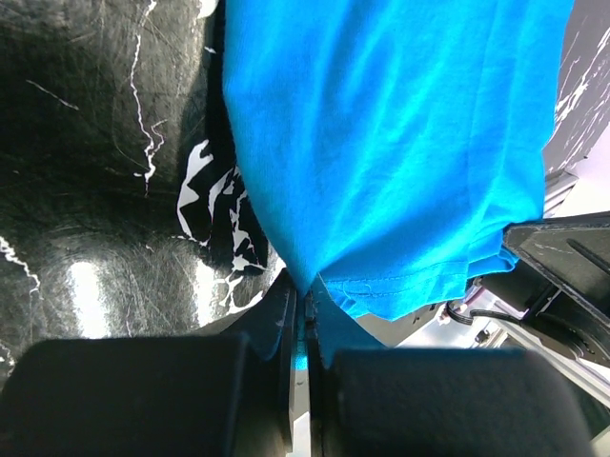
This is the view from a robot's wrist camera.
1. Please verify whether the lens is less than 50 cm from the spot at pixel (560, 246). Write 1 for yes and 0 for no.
1
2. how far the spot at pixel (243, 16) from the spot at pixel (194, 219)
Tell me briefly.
Somewhere around 6.2 cm.
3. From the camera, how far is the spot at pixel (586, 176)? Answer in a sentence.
The spot at pixel (586, 176) sits about 59.1 cm away.
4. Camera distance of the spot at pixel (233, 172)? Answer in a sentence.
It's roughly 12.3 cm from the lens.
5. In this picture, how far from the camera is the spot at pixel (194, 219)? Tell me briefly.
12.3 cm from the camera.
